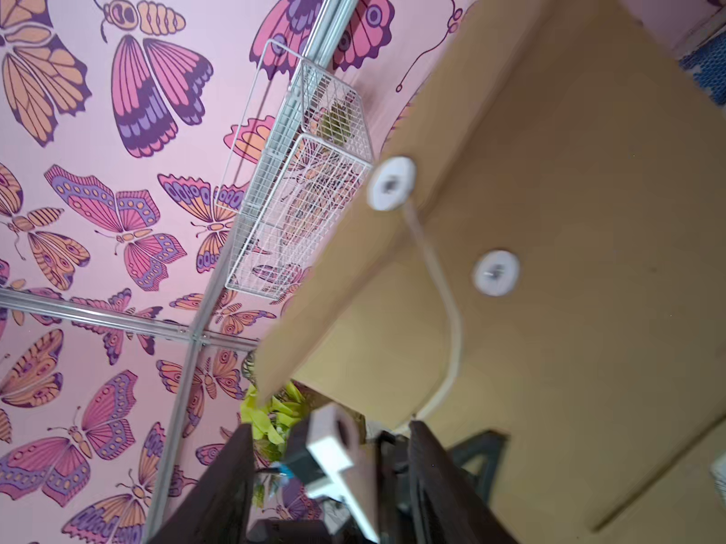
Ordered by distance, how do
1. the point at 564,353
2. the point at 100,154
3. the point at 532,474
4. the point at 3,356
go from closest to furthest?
the point at 564,353, the point at 532,474, the point at 100,154, the point at 3,356

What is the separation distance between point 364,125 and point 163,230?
46.6 cm

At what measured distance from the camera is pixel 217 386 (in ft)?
2.757

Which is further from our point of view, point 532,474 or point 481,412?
point 532,474

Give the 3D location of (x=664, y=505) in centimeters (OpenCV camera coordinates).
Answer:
(21.8, 15.9, 25.4)

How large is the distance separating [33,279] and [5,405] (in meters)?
0.253

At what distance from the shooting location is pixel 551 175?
0.151 meters

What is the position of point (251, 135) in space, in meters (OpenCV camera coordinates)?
(-0.175, -0.198, 0.456)

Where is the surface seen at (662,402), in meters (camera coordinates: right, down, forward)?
(0.182, 0.075, 0.212)

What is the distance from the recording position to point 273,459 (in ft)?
2.067

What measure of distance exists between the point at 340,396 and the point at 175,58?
0.437 m

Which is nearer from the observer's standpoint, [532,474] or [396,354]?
[396,354]

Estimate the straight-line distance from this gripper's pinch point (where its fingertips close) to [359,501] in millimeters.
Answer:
155

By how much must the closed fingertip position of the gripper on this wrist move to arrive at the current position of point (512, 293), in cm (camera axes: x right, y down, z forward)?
(8.9, -3.8, 7.8)

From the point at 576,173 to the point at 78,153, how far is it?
0.634m

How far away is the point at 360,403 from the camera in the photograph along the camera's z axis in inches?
7.77

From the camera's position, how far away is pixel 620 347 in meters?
0.193

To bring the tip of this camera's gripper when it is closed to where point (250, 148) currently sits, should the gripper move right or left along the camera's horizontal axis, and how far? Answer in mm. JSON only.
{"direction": "left", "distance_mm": 172}

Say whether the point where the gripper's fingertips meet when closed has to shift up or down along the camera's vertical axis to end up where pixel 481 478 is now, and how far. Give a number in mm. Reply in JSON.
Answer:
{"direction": "down", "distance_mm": 82}

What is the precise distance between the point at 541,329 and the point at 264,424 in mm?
594

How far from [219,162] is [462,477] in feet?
1.734

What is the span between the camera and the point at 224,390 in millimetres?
848

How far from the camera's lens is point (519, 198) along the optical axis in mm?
154

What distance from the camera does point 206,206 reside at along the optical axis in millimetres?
544

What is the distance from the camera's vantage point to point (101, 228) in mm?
549

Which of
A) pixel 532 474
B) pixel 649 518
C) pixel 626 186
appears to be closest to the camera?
pixel 626 186

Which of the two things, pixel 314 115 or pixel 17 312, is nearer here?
pixel 314 115
